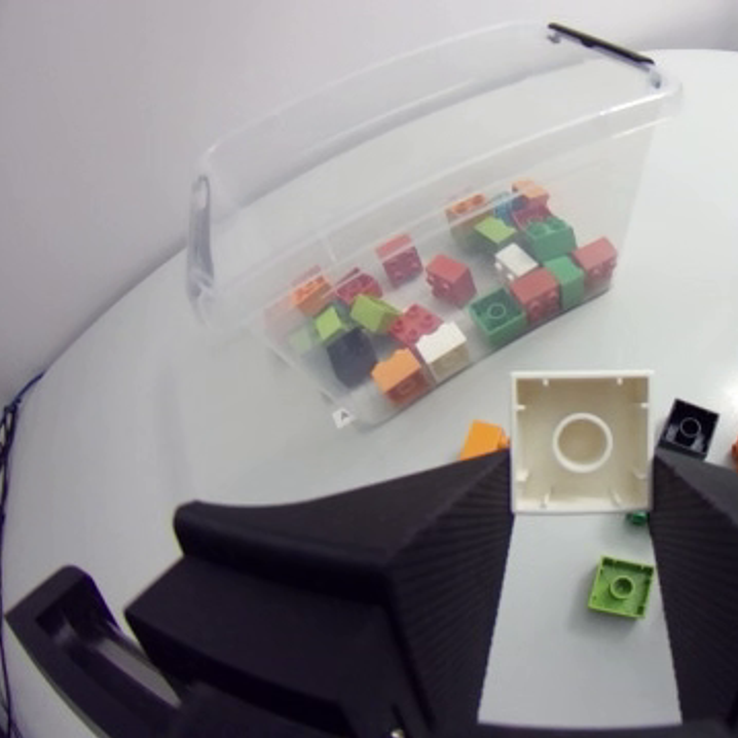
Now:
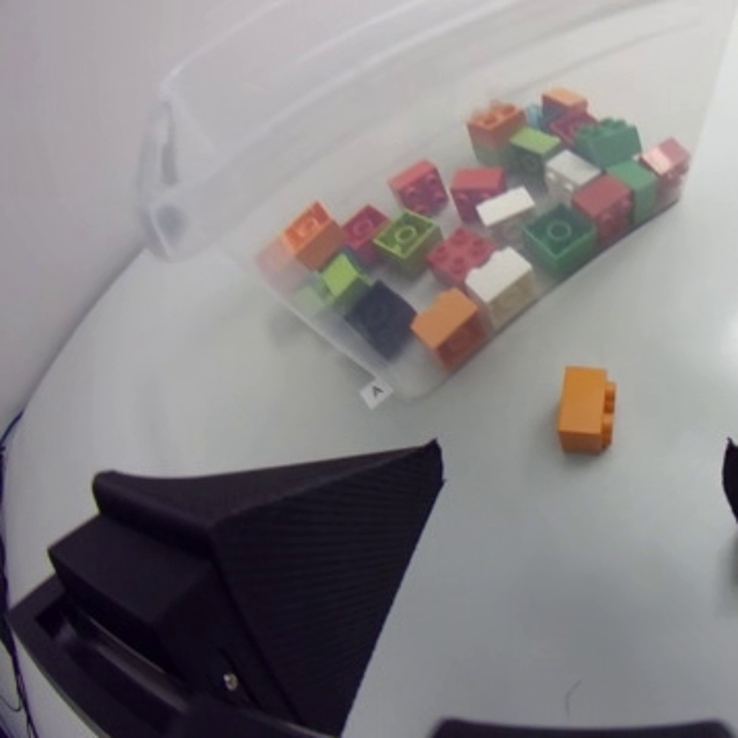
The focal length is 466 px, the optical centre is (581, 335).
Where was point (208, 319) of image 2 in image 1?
[222, 331]
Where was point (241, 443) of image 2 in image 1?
[236, 436]
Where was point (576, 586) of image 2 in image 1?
hidden
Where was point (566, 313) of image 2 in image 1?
[494, 376]
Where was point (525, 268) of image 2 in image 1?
[461, 340]
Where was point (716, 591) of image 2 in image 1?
[567, 610]
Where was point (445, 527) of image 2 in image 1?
hidden
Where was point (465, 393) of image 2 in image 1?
[408, 427]
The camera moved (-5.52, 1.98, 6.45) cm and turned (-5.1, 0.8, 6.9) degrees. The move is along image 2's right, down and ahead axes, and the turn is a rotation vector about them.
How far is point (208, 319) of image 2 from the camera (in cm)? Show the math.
Match in image 1: (222, 331)
Lens distortion: too large to triangulate
Depth ≈ 28.2 cm
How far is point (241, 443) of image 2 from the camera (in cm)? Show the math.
Match in image 1: (236, 436)
Lens distortion: too large to triangulate
Depth ≈ 23.1 cm
